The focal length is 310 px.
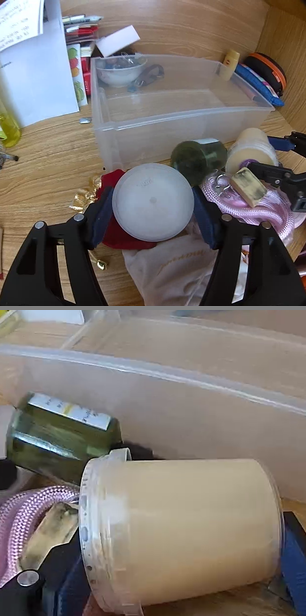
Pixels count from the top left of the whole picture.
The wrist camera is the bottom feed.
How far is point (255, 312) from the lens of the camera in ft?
0.731

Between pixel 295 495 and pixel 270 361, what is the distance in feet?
0.385

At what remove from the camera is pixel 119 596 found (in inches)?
3.81

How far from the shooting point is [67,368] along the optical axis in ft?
0.469

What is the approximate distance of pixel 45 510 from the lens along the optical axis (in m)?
0.153

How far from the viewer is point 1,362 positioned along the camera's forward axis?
171mm

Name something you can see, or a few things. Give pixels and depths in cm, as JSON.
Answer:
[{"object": "cream jar", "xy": [184, 528], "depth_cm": 9.8}]

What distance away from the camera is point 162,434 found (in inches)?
6.21

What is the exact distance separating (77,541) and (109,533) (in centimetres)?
1.3

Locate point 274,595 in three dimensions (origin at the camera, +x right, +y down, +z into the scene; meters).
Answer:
(0.055, 0.063, 0.126)

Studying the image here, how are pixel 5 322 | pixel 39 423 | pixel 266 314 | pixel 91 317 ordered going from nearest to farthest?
pixel 39 423 < pixel 5 322 < pixel 266 314 < pixel 91 317

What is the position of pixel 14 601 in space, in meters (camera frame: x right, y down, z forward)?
(-0.037, 0.036, 0.069)

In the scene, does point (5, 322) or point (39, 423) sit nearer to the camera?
point (39, 423)

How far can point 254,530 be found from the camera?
10.0cm

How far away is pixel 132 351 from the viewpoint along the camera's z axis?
251 mm

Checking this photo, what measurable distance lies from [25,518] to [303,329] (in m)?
0.240

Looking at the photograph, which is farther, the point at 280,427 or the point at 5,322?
the point at 5,322

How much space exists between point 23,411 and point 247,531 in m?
0.124
